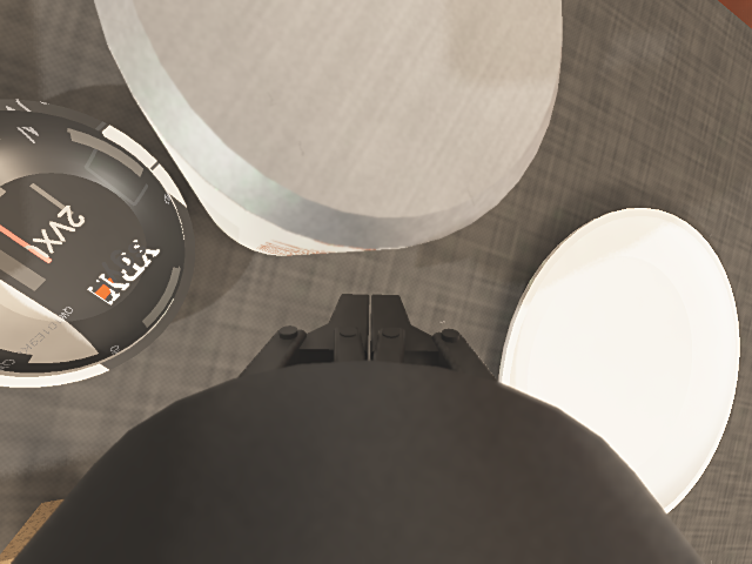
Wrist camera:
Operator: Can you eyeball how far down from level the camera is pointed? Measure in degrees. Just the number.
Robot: 70
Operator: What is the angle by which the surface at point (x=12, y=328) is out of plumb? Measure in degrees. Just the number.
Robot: 57
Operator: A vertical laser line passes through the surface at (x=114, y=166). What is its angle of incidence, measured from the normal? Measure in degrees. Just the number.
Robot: 39
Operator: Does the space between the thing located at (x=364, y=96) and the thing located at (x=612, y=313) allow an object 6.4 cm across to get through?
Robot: yes
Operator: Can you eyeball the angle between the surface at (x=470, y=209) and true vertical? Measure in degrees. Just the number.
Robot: 45
